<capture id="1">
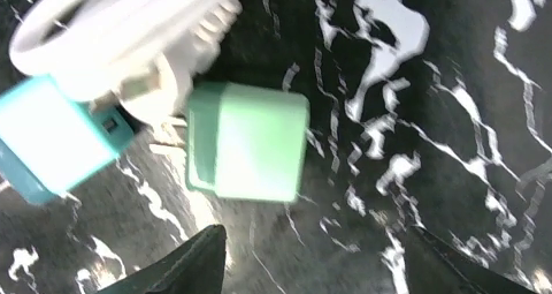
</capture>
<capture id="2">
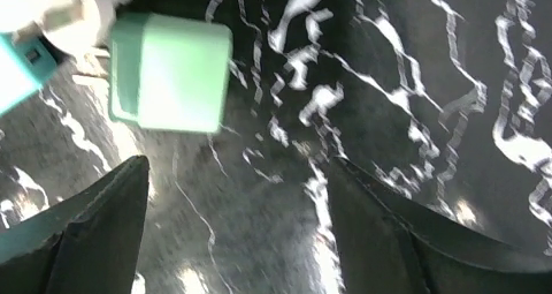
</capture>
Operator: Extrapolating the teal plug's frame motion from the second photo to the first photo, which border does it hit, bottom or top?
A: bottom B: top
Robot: A
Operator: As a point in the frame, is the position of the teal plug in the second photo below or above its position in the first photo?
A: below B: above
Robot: B
